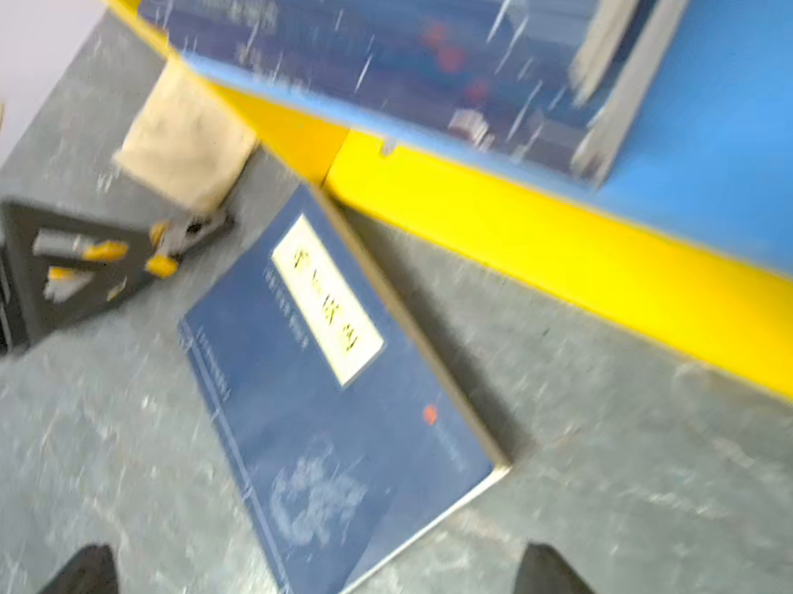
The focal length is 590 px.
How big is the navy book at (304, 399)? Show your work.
Physical size ≈ 18.3 cm
Opposite edges: (222, 277), (403, 546)
Apparent size = √((403 − 222)² + (546 − 277)²) = 324 px
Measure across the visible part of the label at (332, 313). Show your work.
Physical size ≈ 9.1 cm
Opposite edges: (285, 235), (364, 366)
Apparent size = √((364 − 285)² + (366 − 235)²) = 153 px
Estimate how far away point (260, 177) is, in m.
0.415
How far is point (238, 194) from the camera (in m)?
0.421
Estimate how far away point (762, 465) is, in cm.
23.2
